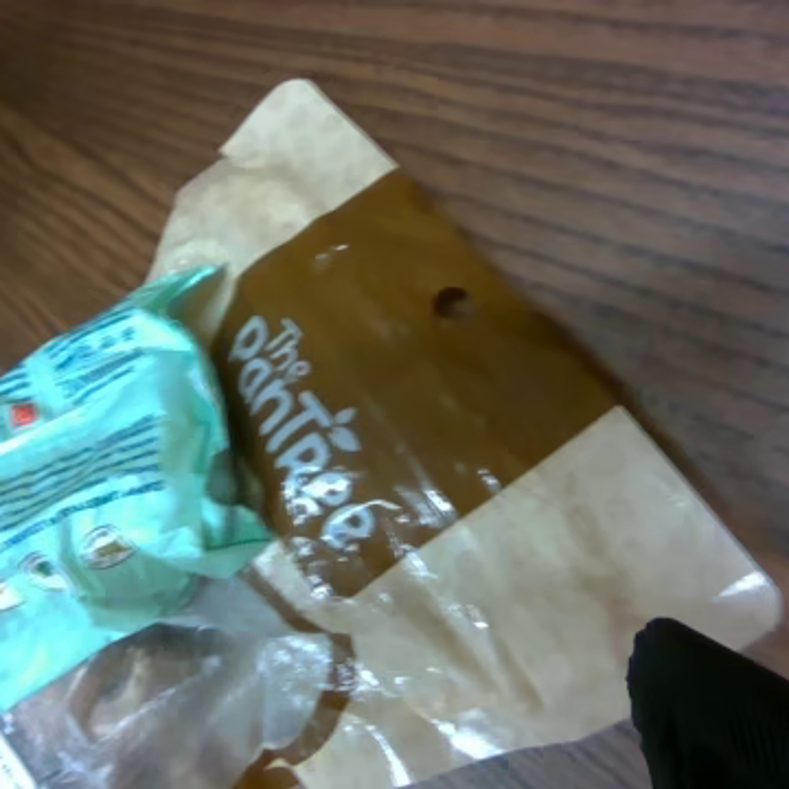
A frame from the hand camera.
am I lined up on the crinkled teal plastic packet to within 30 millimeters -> no
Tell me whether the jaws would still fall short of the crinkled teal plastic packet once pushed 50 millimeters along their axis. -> no
